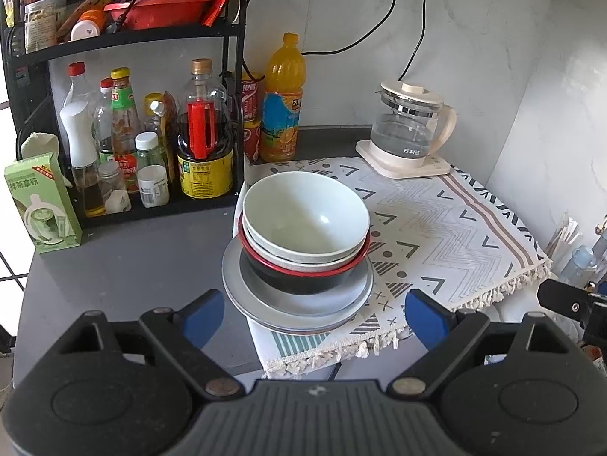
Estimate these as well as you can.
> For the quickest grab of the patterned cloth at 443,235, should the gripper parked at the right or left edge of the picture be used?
right
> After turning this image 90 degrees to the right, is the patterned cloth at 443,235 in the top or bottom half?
bottom
